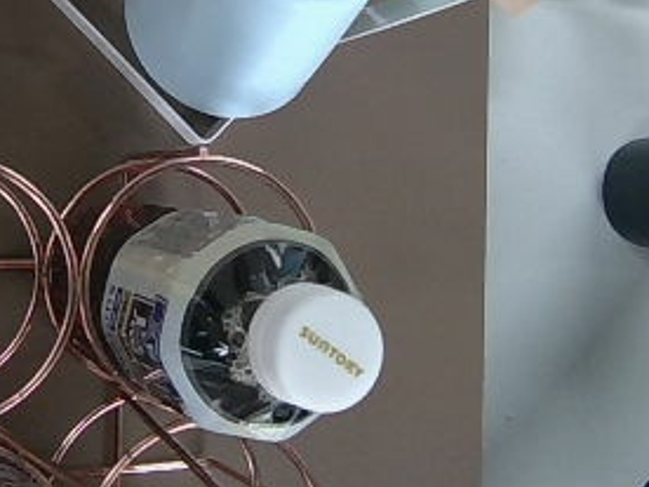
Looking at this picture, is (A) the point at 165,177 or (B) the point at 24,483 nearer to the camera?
(B) the point at 24,483

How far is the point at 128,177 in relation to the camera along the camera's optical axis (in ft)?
1.53

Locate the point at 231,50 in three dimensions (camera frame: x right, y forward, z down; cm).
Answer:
(-3.1, 35.7, -6.4)

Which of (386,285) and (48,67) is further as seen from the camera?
(386,285)

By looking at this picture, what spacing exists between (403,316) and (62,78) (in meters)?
0.20

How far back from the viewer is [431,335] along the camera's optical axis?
54.1 cm

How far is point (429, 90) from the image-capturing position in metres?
0.54

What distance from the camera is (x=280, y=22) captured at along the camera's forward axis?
339mm

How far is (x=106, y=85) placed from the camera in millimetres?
467

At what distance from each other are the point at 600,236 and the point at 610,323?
55 mm

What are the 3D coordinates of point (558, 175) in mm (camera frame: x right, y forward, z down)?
(146, 696, -43)

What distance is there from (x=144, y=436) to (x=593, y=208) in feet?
1.16

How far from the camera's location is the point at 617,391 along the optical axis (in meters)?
0.72

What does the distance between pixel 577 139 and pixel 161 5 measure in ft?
1.31

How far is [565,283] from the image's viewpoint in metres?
0.70

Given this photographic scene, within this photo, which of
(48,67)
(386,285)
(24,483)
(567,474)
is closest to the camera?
(24,483)

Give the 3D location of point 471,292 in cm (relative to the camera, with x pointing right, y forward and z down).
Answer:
(7.2, 55.0, 2.4)

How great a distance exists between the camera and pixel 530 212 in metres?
0.69

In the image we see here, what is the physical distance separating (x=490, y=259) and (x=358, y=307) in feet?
1.33

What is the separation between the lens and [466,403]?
0.55 meters

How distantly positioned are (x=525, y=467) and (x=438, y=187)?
0.755 feet

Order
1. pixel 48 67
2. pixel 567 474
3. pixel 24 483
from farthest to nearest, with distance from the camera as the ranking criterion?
pixel 567 474, pixel 48 67, pixel 24 483

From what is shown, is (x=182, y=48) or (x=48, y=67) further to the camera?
(x=48, y=67)
